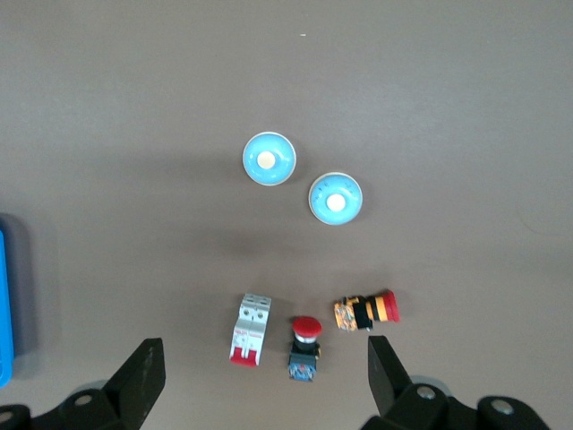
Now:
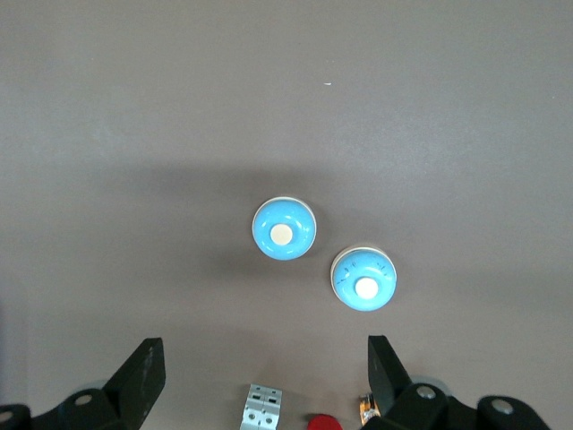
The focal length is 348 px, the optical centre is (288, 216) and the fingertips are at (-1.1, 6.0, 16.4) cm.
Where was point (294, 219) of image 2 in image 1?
[276, 147]
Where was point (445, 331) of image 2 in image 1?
[403, 241]
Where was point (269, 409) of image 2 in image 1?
[260, 308]
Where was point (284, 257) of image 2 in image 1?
[269, 182]
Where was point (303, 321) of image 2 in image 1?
[286, 237]
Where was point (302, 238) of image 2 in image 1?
[283, 166]
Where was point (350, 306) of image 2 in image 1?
[324, 221]
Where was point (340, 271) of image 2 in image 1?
[315, 191]
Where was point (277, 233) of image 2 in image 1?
[262, 159]
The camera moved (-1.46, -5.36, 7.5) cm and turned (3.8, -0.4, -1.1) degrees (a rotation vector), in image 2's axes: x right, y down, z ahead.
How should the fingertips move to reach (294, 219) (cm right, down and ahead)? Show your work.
Match in image 1: (276, 147)
Lens distortion: small
Without the rotation = (276, 147) rotated by (-3.8, 0.4, 1.1) degrees = (280, 171)
Parallax in y = 171 - 219 = -48 px
Pixels from centre = 171 - 216 = -45 px
Depth = (focal length × move down - pixels from centre × move ahead) / parallax = (348 × (-5.36) - (-45) × 7.5) / (-48) = (-1865.28 - (-337.5)) / (-48) = -1527.78 / (-48) = 31.8 cm
Right of the camera = (x - centre x) × depth / focal length = (294 - 288) × 31.8 / 348 = 0.5 cm
Down from the camera = (y - centre y) × depth / focal length = (219 - 216) × 31.8 / 348 = 0.3 cm
From the fingertips = (right, down, depth) - fingertips = (0.5, 0.3, 31.8) - (-1.1, 6.0, 16.4) = (1.6, -5.7, 15.4) cm
Between the fingers? no
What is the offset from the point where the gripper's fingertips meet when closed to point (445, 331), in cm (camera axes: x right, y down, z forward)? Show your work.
Match in image 1: (403, 241)
Lens distortion: small
Without the rotation = (403, 241) rotated by (-3.8, 0.4, 1.1) degrees = (406, 267)
Parallax in y = 267 - 331 = -64 px
Pixels from centre = 267 - 216 = 51 px
Depth = (focal length × move down - pixels from centre × move ahead) / parallax = (348 × (-5.36) - 51 × 7.5) / (-64) = (-1865.28 - 382.5) / (-64) = -2247.78 / (-64) = 35.1 cm
Right of the camera ≈ 16.0 cm
Down from the camera ≈ 11.8 cm
From the fingertips = (right, down, depth) - fingertips = (16.0, 11.8, 35.1) - (-1.1, 6.0, 16.4) = (17.1, 5.8, 18.7) cm
Between the fingers? no
